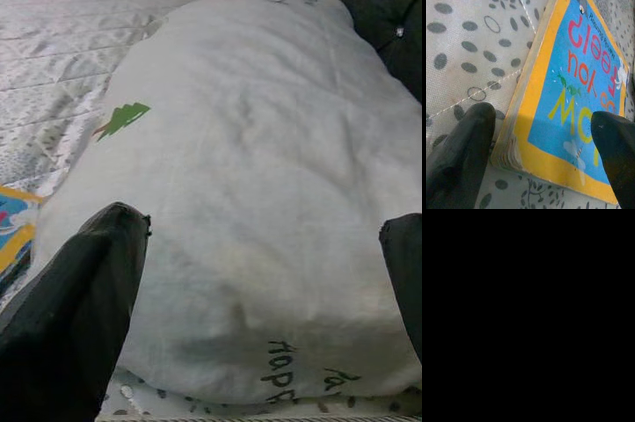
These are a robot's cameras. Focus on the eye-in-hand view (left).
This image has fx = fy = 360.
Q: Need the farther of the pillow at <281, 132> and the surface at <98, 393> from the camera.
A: The pillow at <281, 132>.
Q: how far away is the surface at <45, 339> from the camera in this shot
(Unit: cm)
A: 5.7 cm.
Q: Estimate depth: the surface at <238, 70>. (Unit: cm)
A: 27.9 cm.
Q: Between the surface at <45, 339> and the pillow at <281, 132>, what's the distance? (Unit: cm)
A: 19.9 cm.
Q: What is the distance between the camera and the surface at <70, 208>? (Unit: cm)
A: 24.8 cm.
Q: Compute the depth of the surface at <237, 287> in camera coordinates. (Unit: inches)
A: 7.7 in.
